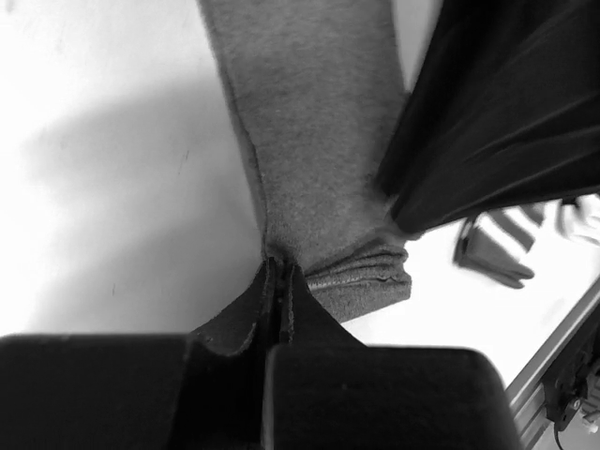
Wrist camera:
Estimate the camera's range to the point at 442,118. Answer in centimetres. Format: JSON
{"estimate_cm": 11.4}
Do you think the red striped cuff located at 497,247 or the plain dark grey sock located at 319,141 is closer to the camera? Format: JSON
{"estimate": "plain dark grey sock"}
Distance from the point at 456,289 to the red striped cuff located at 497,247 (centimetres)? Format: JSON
{"estimate_cm": 3.6}
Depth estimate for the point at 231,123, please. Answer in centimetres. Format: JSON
{"estimate_cm": 13.6}
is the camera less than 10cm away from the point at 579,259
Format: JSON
{"estimate": false}
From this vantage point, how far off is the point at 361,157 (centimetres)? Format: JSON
{"estimate_cm": 16.7}
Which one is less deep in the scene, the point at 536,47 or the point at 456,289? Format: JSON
{"estimate": "point at 536,47"}
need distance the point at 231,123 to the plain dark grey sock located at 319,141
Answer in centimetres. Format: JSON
{"estimate_cm": 4.0}
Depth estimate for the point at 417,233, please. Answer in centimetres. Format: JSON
{"estimate_cm": 13.6}
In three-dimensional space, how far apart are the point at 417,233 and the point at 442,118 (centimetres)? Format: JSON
{"estimate_cm": 4.3}
